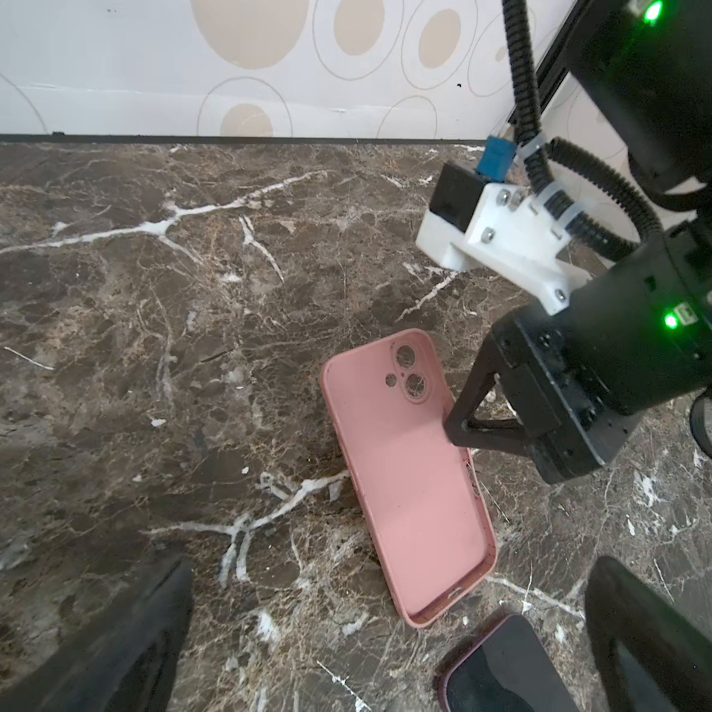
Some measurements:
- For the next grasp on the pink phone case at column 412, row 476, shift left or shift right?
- That's right.
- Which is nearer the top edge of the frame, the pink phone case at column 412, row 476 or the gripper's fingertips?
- The pink phone case at column 412, row 476 is nearer the top of the frame than the gripper's fingertips.
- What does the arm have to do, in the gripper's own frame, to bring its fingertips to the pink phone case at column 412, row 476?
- Move 1.8 cm right, 7.9 cm down and 12.2 cm forward.
